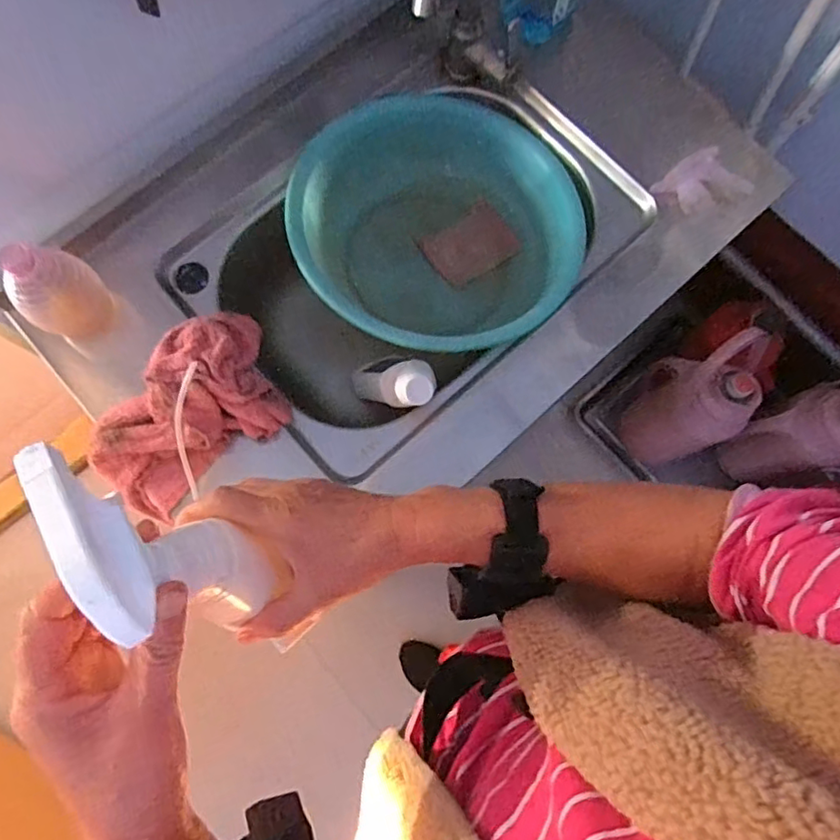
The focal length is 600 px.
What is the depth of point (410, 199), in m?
0.672
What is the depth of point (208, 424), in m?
0.576
